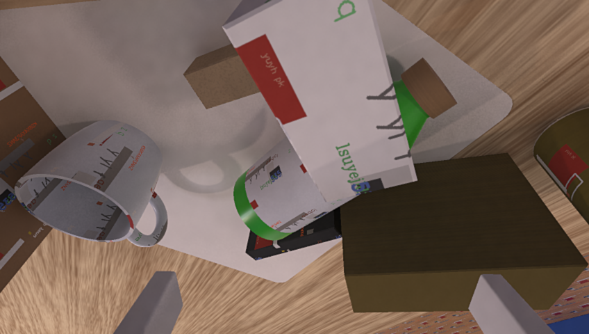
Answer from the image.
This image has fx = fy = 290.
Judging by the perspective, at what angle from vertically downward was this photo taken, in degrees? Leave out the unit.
43
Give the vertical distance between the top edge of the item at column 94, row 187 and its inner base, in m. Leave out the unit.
0.061
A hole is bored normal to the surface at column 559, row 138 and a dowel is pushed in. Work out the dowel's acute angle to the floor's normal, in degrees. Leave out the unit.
90
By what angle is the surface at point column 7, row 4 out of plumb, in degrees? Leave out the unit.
90
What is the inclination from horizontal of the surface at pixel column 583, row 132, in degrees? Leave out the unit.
90
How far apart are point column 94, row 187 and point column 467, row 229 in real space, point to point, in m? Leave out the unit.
0.231
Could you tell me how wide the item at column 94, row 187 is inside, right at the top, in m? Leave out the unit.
0.068
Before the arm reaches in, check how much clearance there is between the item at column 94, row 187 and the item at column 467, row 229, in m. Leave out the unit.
0.143
